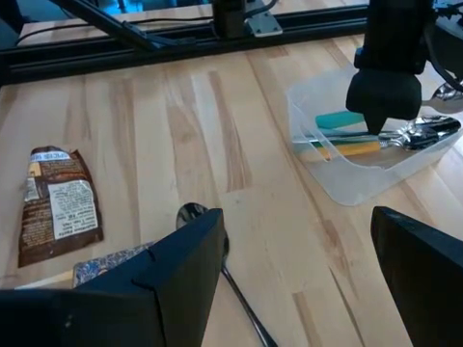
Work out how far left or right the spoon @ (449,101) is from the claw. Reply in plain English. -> Roughly 0.175 m right for the spoon @ (449,101).
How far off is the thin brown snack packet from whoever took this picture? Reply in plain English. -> I'd say 0.323 m.
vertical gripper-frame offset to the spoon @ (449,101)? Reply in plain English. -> 0.009 m up.
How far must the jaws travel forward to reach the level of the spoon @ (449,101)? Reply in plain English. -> About 0.242 m along the axis.
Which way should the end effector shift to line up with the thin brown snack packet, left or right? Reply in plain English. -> Hmm, left.
